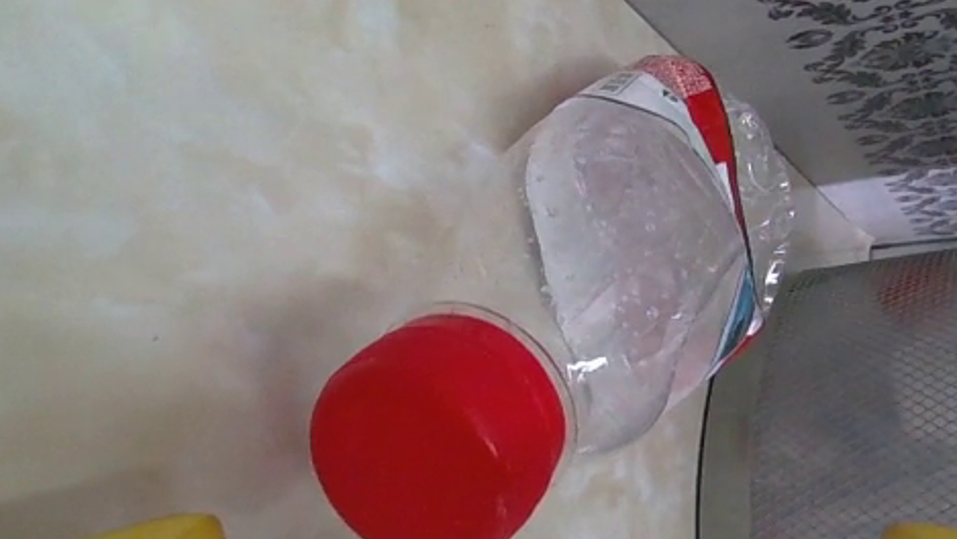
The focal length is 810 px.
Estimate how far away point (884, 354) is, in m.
0.255
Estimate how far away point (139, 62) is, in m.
0.107
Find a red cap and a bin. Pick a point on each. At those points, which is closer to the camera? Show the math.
Red cap: at (439, 437), depth ≈ 9.9 cm
Bin: at (925, 464), depth ≈ 22.9 cm
Compare the depths: 9.9 < 22.9
Answer: red cap
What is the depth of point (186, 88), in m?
0.112
